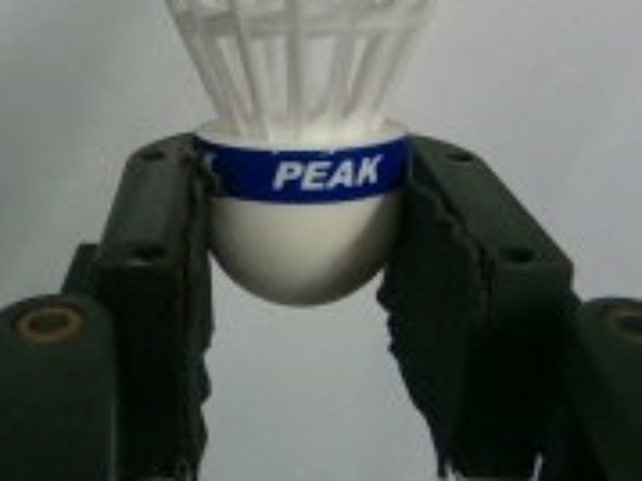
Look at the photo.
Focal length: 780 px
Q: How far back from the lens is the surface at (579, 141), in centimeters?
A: about 27.4 cm
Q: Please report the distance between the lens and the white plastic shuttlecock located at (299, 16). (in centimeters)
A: about 8.0 cm
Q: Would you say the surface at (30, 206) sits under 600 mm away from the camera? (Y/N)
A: Y
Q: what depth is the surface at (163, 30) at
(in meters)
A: about 0.251 m
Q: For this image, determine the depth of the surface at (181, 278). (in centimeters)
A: about 7.8 cm
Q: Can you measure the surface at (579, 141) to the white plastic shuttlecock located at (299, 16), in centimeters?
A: about 21.4 cm
